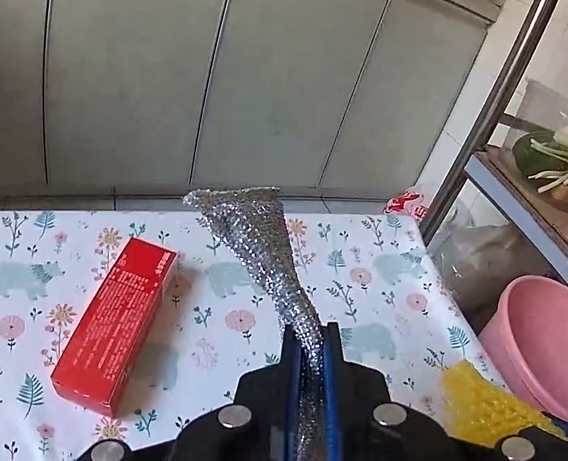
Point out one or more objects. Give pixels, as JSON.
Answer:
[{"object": "silver mesh", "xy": [257, 248]}]

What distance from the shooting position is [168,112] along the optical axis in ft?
3.134

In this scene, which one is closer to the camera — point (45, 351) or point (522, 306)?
point (45, 351)

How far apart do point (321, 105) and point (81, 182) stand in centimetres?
68.1

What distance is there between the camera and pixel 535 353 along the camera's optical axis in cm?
49.6

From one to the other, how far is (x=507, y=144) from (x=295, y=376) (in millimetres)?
693

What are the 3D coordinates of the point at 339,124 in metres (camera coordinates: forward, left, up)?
(1.144, -0.156, 0.304)

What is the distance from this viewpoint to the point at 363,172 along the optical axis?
4.279 ft

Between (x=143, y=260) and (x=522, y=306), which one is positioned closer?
(x=143, y=260)

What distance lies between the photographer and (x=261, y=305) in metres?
0.331

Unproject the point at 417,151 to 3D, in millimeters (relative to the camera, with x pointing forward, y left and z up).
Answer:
(1302, -441, 265)

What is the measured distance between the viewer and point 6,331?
0.242 m

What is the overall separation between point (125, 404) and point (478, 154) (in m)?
0.669

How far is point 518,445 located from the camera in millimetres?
64

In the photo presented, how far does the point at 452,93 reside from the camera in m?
1.172

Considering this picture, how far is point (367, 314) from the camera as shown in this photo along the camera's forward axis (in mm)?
354

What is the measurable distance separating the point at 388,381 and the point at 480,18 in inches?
44.99

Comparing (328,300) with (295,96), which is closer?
(328,300)
